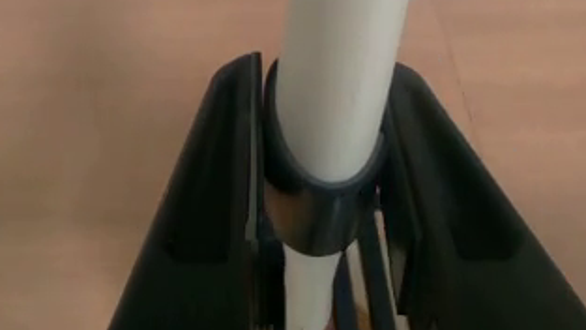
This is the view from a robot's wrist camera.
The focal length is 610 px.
* **3D dist point (585, 162) to point (431, 32) (metres):** 0.176
* **lens-to-point (143, 70) distance (metres):** 0.525
* **point (193, 75) depth (from camera) (metres):** 0.528
* **point (175, 74) → point (148, 6) length (metres):** 0.083
* **point (175, 74) depth (metres):** 0.528
* **point (431, 32) distance from viewpoint (metres):** 0.573
* **point (148, 6) distance from viewpoint (metres):** 0.560
